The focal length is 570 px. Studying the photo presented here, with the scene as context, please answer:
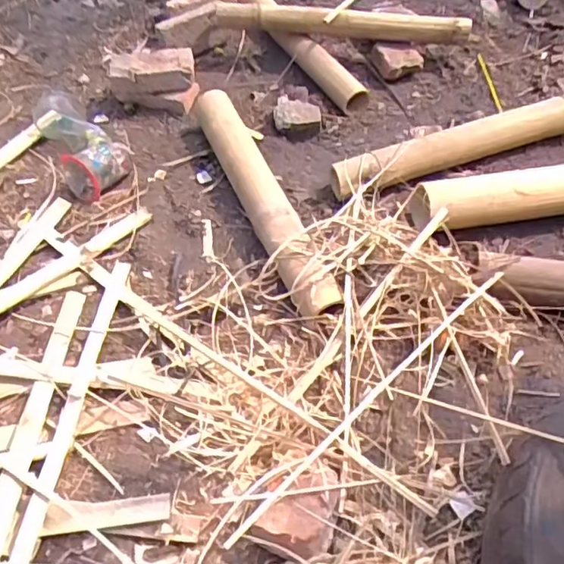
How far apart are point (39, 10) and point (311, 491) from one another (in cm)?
135.0

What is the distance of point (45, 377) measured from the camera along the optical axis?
2.771 ft

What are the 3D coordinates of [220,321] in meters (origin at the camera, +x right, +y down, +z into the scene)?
(-0.094, 0.060, 0.886)

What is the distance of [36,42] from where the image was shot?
53.96 inches

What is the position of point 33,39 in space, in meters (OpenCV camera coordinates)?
(-0.595, -0.580, 1.376)

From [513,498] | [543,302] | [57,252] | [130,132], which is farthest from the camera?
[130,132]

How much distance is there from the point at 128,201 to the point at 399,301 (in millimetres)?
524

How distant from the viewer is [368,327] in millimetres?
870

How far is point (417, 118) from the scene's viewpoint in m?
1.178

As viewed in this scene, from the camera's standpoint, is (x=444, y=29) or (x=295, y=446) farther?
(x=444, y=29)

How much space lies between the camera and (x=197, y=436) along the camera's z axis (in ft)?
2.598

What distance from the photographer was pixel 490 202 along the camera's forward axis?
38.32 inches

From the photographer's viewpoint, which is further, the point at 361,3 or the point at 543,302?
the point at 361,3

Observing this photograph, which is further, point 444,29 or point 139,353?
point 444,29

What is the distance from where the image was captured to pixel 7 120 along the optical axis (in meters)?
1.205

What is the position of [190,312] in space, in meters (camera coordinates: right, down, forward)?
(-0.144, 0.048, 0.905)

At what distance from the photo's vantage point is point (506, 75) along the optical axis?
4.175 ft

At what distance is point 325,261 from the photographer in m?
0.886

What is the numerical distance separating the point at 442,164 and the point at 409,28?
0.408 metres

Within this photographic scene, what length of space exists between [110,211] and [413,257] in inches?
21.52

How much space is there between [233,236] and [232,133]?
0.203 metres

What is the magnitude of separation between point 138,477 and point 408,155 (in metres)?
0.686

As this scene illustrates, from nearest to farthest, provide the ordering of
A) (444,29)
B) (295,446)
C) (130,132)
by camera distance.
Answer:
(295,446), (130,132), (444,29)
